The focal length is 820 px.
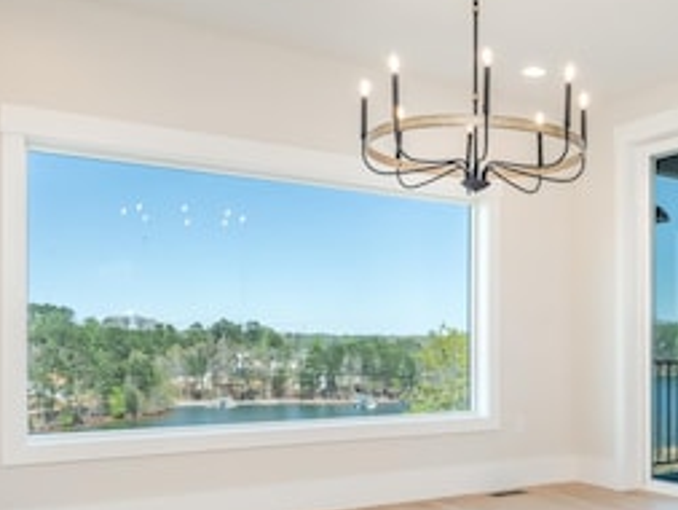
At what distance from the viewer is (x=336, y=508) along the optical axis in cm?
498

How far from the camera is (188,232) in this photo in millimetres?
5097

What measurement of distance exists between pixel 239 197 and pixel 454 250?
5.00ft

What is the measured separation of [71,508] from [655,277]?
3879mm

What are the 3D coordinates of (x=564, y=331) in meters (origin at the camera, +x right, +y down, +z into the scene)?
(1.68, 0.56, 5.90)

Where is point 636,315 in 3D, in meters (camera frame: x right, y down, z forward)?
(2.10, 0.41, 5.48)

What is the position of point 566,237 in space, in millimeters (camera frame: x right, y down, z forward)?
(1713, -138, 5989)

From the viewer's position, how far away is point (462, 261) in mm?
5832

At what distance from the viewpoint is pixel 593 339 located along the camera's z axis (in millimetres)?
5775

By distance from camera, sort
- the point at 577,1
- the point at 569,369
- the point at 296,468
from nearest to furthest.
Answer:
1. the point at 577,1
2. the point at 296,468
3. the point at 569,369

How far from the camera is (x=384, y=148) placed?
553 cm

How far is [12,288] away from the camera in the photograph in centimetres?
449

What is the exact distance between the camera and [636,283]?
18.1ft

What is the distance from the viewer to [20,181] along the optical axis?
15.0ft

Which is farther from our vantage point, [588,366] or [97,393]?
[588,366]

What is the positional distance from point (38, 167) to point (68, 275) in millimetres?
559

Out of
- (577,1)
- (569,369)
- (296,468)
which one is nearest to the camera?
(577,1)

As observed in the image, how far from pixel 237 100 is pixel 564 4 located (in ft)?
6.36

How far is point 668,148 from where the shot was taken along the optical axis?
17.8 feet

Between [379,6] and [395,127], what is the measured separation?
1.38 metres

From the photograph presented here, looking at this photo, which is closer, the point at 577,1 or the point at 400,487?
the point at 577,1

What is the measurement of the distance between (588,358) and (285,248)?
2.32 m

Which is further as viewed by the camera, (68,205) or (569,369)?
(569,369)
